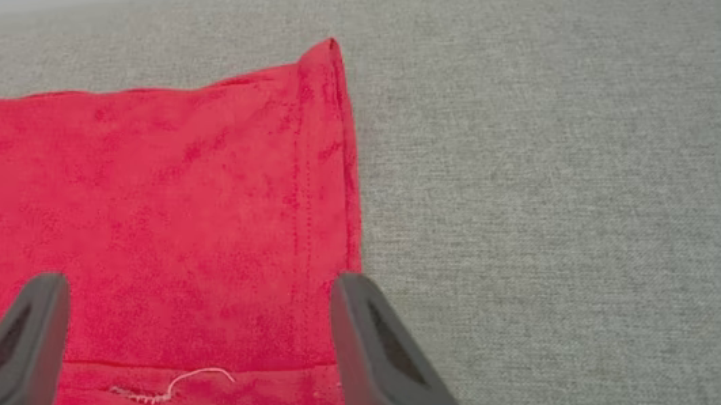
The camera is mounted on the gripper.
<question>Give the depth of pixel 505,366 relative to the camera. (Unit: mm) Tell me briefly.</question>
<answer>Along the camera's viewing axis, pixel 505,366 is 215 mm out.</answer>
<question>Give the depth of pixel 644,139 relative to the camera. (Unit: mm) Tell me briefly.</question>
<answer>Along the camera's viewing axis, pixel 644,139 is 270 mm out.</answer>
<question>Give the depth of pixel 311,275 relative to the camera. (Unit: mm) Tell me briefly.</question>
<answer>Along the camera's viewing axis, pixel 311,275 is 223 mm out.</answer>
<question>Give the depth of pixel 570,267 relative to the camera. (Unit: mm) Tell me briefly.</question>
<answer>Along the camera's viewing axis, pixel 570,267 is 235 mm out.</answer>
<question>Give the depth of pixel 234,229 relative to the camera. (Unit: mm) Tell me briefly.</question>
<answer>Along the camera's viewing axis, pixel 234,229 is 236 mm out.</answer>
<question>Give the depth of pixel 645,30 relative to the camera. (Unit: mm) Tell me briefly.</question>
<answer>Along the camera's viewing axis, pixel 645,30 is 311 mm out.</answer>
